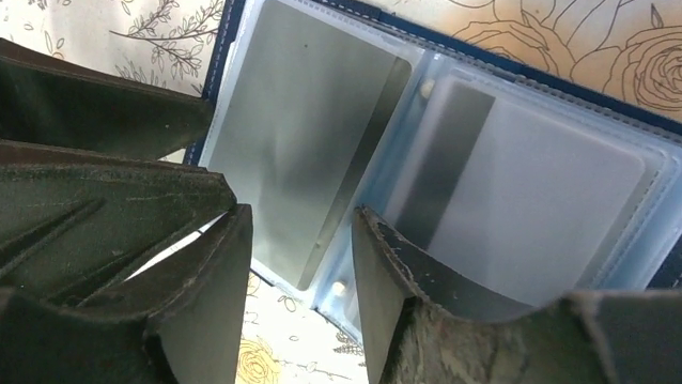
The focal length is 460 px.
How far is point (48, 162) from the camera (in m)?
0.112
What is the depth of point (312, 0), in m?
0.149
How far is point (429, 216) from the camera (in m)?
0.134
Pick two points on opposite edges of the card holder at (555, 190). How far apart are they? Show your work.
Physical size: about 14.1 cm
Edge pixels: (215, 116), (665, 285)
Size in pixels = sqrt((665 - 215)^2 + (285 - 116)^2) = 481 px
